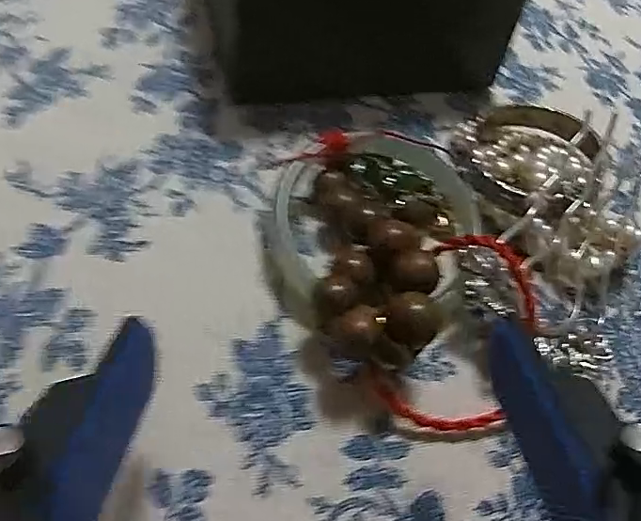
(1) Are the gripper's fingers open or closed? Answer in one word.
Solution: Open
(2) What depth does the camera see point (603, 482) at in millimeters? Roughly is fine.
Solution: Maybe 71 mm.
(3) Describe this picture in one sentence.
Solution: Two blue-tipped gripper fingers reach toward a pile of jewellery, including brown beads, a pale green ring-shaped bangle, red cord and pearly beads, on a blue and white floral cloth with a black object behind it.
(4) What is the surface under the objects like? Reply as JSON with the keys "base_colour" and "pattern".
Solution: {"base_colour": "white", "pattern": "blue floral"}
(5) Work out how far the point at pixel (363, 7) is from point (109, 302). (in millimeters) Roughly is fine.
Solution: About 140 mm.
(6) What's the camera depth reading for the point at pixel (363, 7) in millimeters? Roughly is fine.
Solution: The depth is 204 mm.
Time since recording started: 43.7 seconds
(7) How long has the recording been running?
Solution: 43.7 seconds
